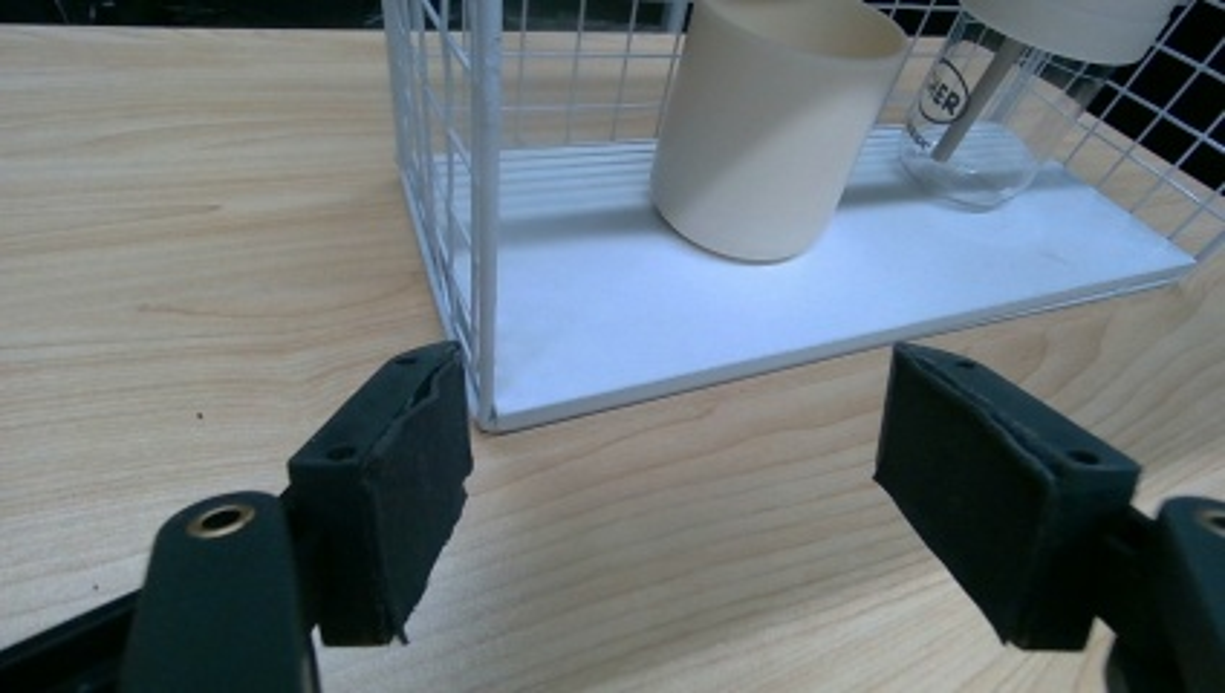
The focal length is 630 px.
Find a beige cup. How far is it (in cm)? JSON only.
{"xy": [790, 62], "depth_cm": 21.0}
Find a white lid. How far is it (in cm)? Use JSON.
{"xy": [1099, 33], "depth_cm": 25.8}
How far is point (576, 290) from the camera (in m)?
0.247
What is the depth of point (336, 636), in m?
0.074
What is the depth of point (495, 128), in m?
0.131
